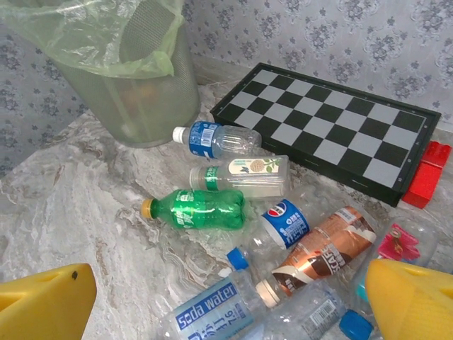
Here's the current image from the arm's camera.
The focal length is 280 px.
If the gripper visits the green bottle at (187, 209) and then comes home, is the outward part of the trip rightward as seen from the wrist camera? no
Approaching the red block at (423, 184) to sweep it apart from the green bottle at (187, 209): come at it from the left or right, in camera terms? left
